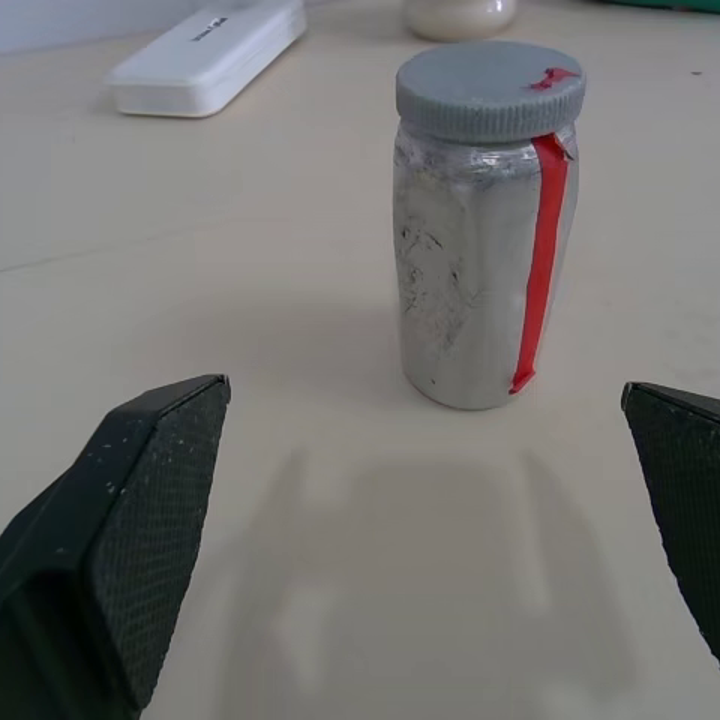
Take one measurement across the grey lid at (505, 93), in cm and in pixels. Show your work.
Real span ≈ 4.6 cm
Endpoints: (396, 93), (584, 93)
Span in the image = 584 − 396 = 188 px
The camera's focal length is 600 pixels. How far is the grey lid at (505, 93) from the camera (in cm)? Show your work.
Depth = focal length × real span / span in the image = 600 × 4.6 / 188 = 14.7 cm
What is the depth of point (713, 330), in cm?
23.0
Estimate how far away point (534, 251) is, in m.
0.165
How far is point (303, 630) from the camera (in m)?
0.157
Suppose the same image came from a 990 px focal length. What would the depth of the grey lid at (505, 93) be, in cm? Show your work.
Depth = focal length × real span / span in the image = 990 × 4.6 / 188 = 24.2 cm
